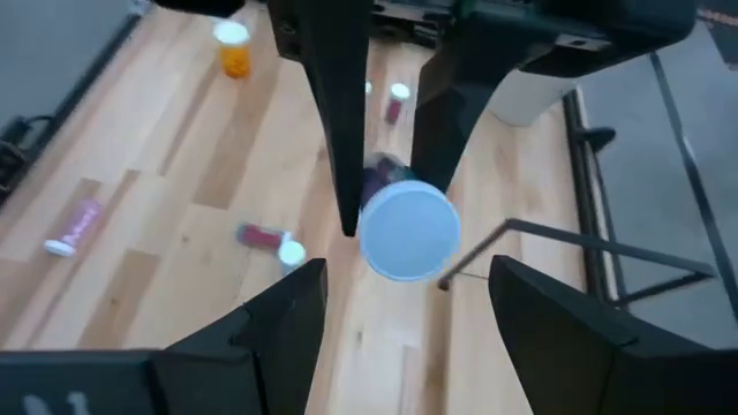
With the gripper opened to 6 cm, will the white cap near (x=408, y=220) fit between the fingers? Yes
